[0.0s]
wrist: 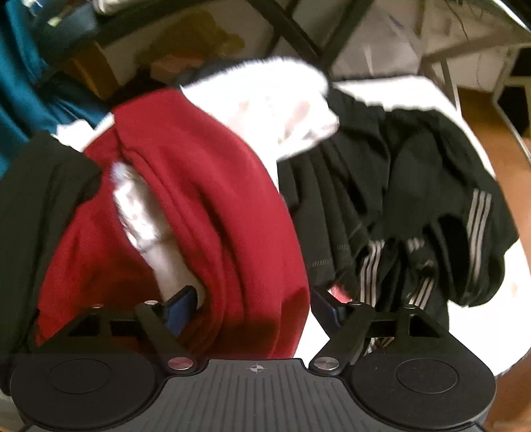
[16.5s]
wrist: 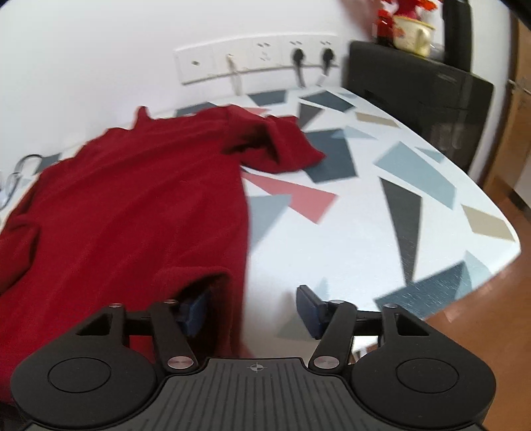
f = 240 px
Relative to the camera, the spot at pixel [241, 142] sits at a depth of 32.4 cm.
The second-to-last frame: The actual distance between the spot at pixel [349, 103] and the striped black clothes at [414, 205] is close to 15.7 cm.
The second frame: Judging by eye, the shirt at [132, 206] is 27.6 cm from the camera.
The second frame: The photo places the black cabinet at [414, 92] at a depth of 35.7 cm.
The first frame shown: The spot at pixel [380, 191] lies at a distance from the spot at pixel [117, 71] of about 83.8 cm.
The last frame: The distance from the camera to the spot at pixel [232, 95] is 57.9 cm.
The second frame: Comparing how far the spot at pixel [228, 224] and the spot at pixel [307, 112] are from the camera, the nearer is the spot at pixel [228, 224].
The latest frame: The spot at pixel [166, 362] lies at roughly 5.6 cm from the camera.
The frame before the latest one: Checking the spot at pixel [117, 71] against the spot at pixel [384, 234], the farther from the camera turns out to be the spot at pixel [117, 71].
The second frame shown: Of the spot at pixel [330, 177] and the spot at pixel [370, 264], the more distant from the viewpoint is the spot at pixel [330, 177].
